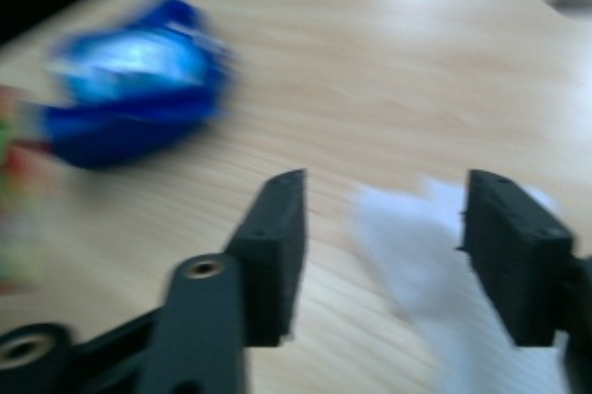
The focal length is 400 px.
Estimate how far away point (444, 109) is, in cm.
25.9
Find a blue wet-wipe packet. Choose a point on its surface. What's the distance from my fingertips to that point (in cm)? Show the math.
Where the fingertips would meet: pixel (384, 199), depth ≈ 11.2 cm
Blue wet-wipe packet: pixel (142, 73), depth ≈ 28.9 cm
Forward = object depth − fingertip depth = 28.9 − 11.2 = 17.7 cm
Right of the fingertips ≈ -16.5 cm
Down from the fingertips ≈ -8.3 cm
Total distance = √(forward² + right² + down²) = √(17.7² + (-16.5)² + (-8.3)²) = 25.6 cm
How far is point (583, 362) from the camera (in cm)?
6.5
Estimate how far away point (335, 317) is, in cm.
18.0
